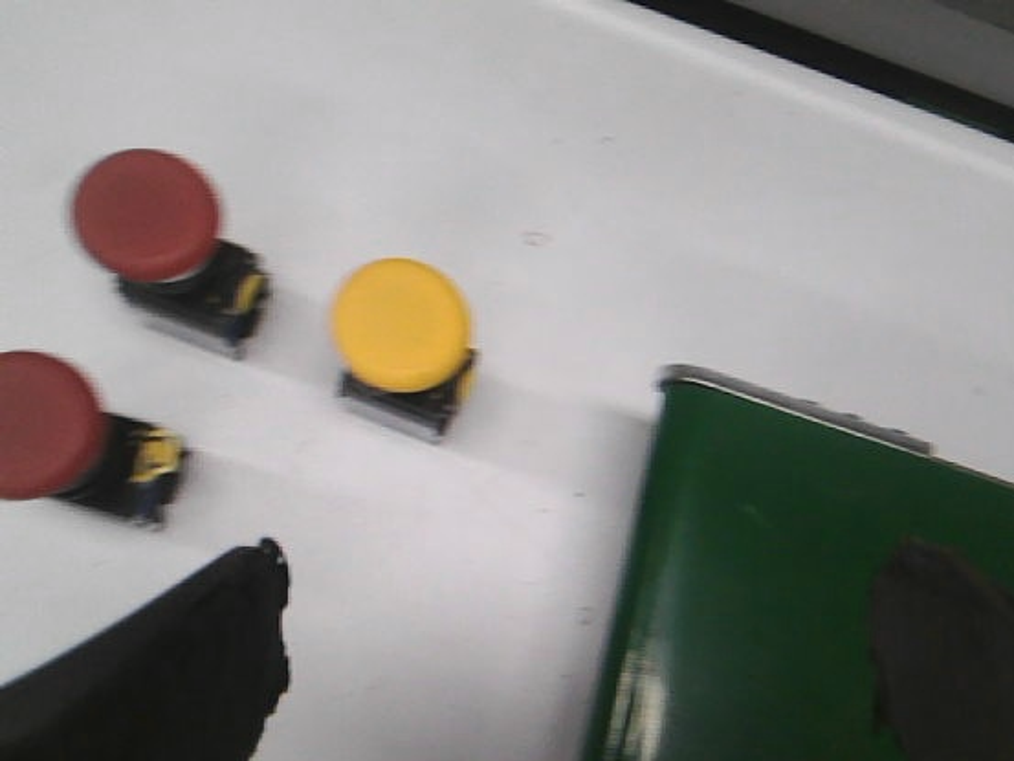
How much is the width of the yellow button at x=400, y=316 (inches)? 1.4 inches or so.
